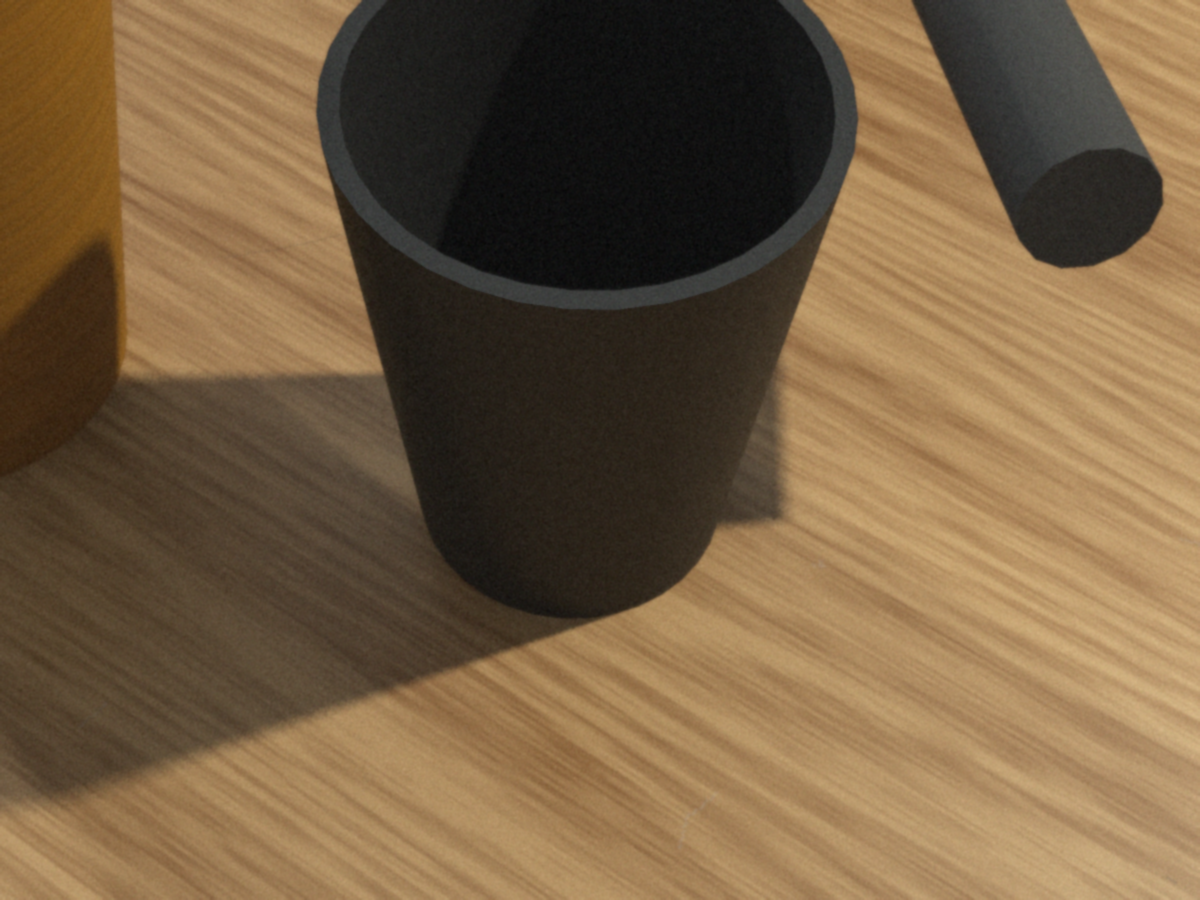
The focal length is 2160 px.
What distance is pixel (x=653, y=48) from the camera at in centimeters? 32 cm
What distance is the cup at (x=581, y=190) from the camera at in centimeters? 34 cm
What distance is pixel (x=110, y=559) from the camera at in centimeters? 35 cm
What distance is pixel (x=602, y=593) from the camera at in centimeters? 34 cm
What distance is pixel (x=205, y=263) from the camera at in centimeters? 38 cm
